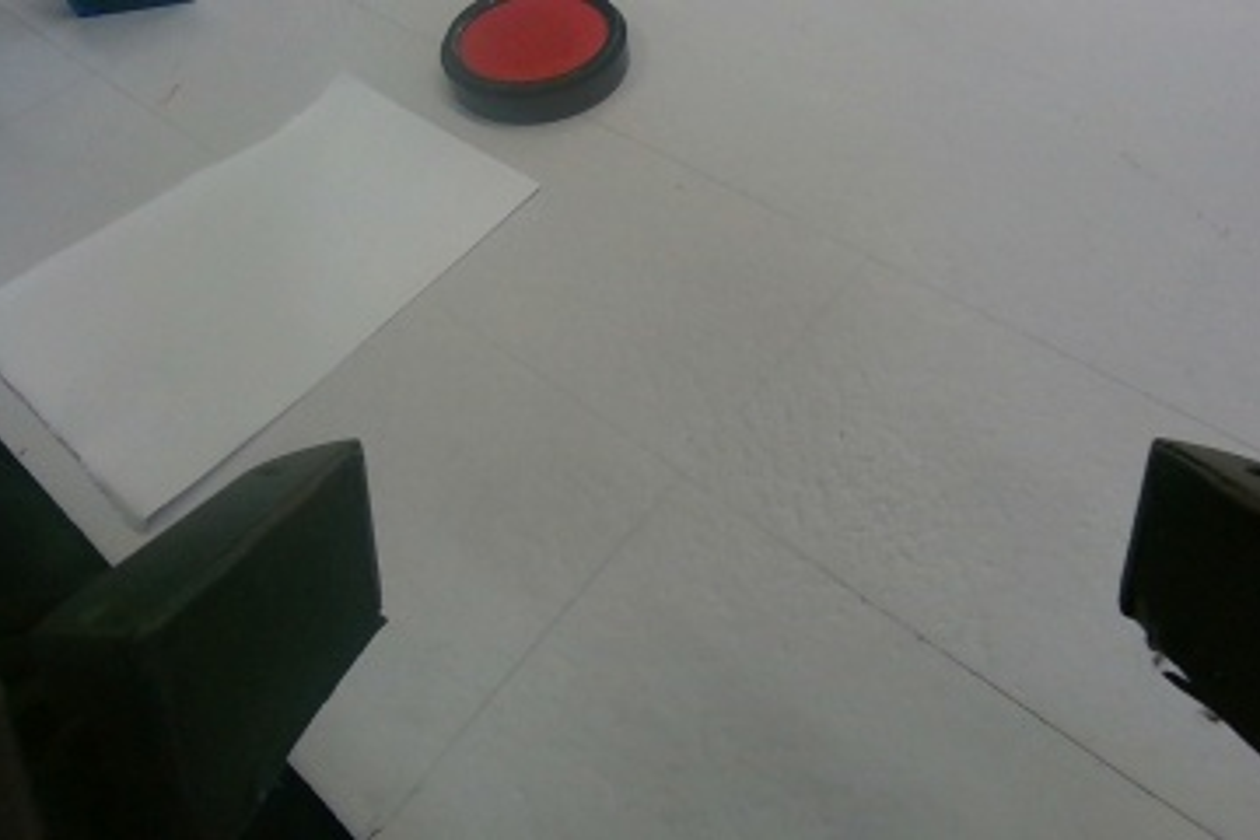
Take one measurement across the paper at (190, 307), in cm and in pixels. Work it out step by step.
Actual size ≈ 15.2 cm
Edges: (54, 432), (403, 113)
Size in the image = √((403 - 54)² + (432 - 113)²) = 473 px
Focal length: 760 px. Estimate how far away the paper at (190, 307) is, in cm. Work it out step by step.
Depth = focal length × actual size / size in the image = 760 × 15.2 / 473 = 24.4 cm
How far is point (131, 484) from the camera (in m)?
0.205
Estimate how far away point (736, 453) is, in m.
0.200
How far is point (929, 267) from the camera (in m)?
0.228
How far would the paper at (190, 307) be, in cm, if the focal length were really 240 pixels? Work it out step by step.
Depth = focal length × actual size / size in the image = 240 × 15.2 / 473 = 7.7 cm
